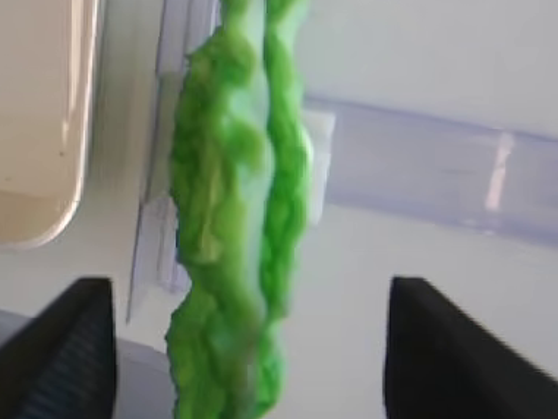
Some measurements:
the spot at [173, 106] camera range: 23.4 cm
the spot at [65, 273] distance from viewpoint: 25.9 cm
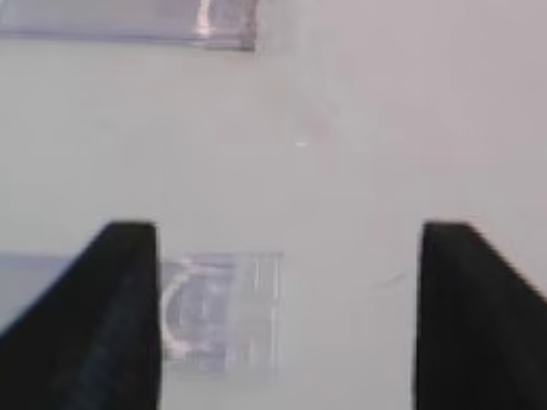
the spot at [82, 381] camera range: 8.5 cm
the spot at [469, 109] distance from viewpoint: 38.4 cm
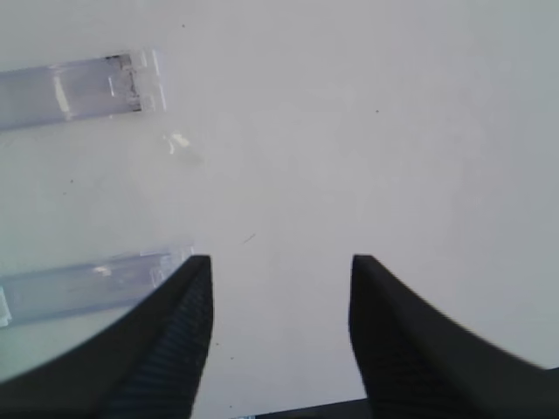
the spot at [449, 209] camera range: 29.0 cm
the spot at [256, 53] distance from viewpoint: 26.2 cm
